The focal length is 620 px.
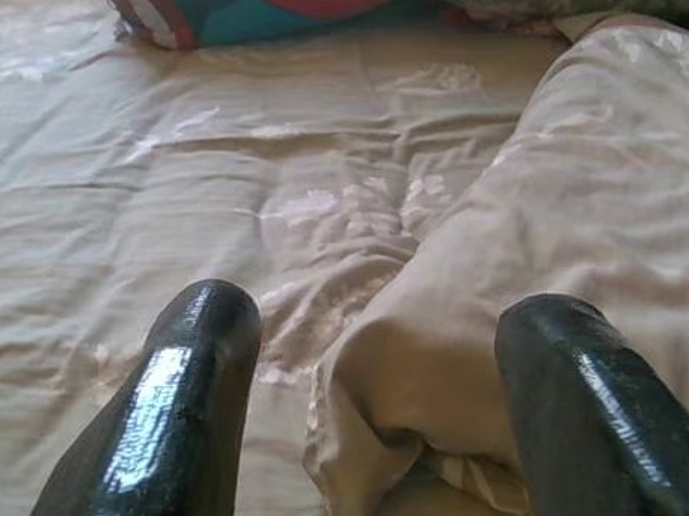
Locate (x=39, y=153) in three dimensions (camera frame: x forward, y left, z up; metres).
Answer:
(0.650, 0.332, 0.114)

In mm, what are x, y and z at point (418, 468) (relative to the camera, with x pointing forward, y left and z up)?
(344, -42, -122)

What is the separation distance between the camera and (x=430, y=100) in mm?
731

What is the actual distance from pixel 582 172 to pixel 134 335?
0.337 metres

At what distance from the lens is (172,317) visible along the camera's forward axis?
0.285ft

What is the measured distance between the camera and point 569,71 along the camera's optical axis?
1.924 feet

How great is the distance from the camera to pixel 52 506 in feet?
0.192

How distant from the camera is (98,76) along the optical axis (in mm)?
799

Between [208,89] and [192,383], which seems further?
[208,89]

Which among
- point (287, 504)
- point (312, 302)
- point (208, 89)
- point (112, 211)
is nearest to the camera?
point (287, 504)

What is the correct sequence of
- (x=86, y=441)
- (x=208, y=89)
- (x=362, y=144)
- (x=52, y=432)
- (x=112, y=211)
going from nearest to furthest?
(x=86, y=441) → (x=52, y=432) → (x=112, y=211) → (x=362, y=144) → (x=208, y=89)

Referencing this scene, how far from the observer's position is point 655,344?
0.279 metres

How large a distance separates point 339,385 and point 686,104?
38.0 centimetres

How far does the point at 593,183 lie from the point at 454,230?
0.113 m

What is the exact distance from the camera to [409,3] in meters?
0.888

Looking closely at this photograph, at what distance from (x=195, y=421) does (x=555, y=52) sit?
865mm

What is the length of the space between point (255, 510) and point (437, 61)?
656 mm

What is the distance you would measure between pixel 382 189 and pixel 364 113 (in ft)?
0.487

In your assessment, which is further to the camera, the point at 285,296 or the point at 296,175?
the point at 296,175

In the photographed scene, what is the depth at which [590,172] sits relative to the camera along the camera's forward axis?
0.418 m

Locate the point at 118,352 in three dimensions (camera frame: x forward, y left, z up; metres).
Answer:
(0.421, 0.161, -0.067)

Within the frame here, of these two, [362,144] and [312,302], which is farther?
[362,144]

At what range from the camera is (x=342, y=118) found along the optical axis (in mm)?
699
